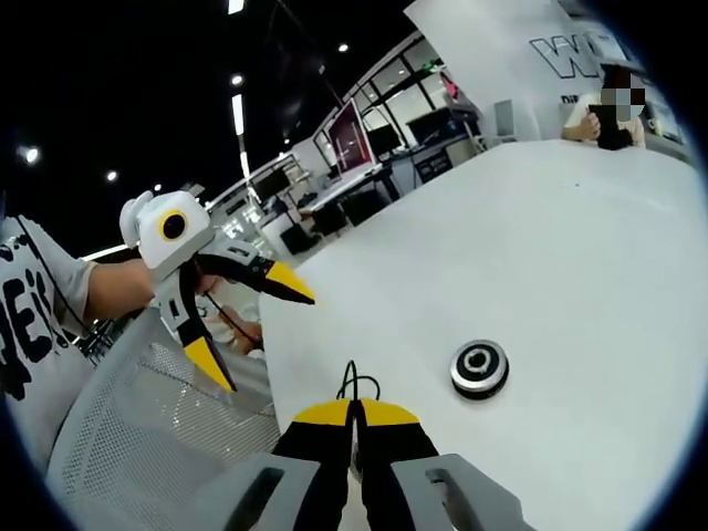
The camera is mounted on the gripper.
[request] Give the depth of pixel (164, 220) relative to the camera. [cm] Roughly is fine. Don't use digits.
[reply] fourteen centimetres
[request] How far from the camera would you say the wheel at (479, 367) is in cm? Roughly is fine. Don't use digits.
[reply] thirteen centimetres
[request] How far is pixel (272, 336) from where the picture was taken in cm? Roughly is fine. Don't use digits.
[reply] thirty-five centimetres
[request] Is pixel (364, 129) at a shallower depth than pixel (477, 117)?
[reply] yes
